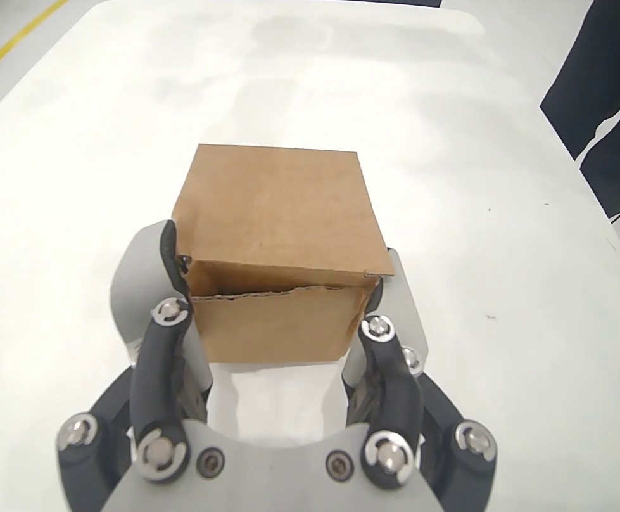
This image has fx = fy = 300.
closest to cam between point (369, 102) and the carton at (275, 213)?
The carton at (275, 213)
